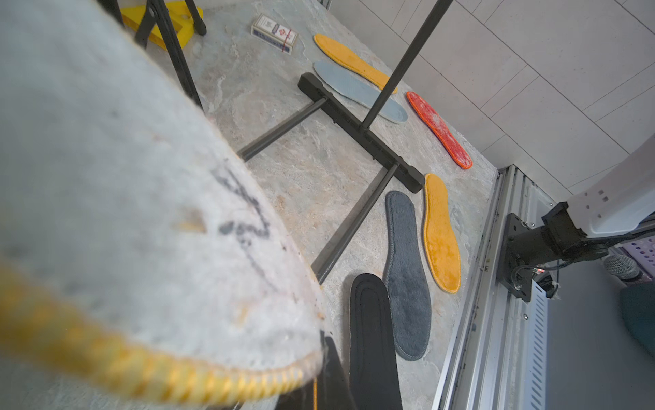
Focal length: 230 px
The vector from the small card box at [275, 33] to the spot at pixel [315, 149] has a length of 0.295 metres.
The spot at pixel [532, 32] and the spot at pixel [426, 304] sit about 0.638 metres from each other.
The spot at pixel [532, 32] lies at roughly 0.524 metres from the camera.
